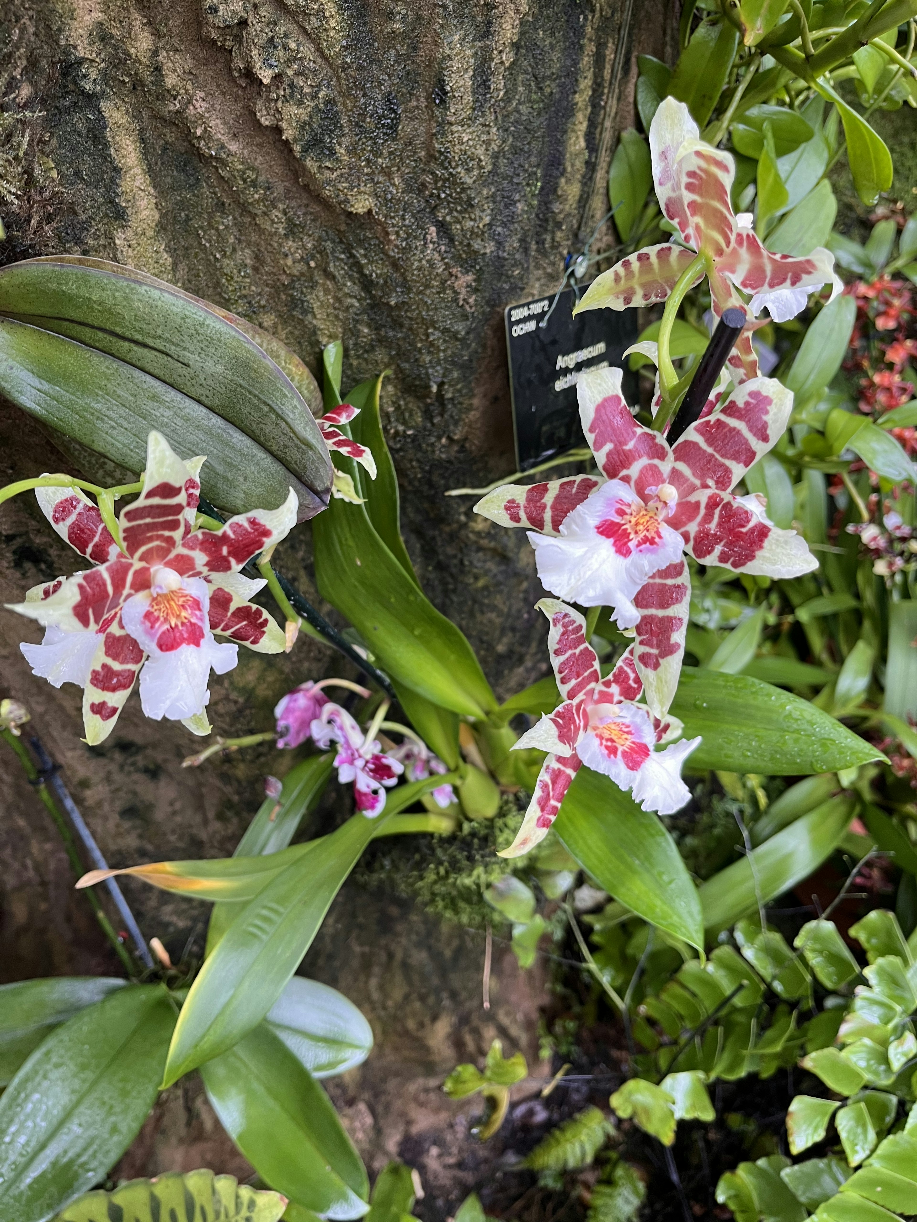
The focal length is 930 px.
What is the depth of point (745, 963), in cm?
41.9
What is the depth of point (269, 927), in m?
0.319
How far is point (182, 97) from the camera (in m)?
0.298
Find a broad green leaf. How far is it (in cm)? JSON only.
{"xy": [262, 948], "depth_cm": 31.6}
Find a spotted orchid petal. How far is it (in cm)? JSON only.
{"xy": [662, 634], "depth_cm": 26.6}
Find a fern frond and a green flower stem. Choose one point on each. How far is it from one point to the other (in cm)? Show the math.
Fern frond: pixel (571, 1143), depth ≈ 43.8 cm
Green flower stem: pixel (664, 337), depth ≈ 23.5 cm
Difference in the image plane ≈ 31.9 cm
Depth difference = 43.8 - 23.5 = 20.3 cm
Total distance = √(difference in the image plane² + depth difference²) = √(31.9² + 20.3²) = 37.8 cm
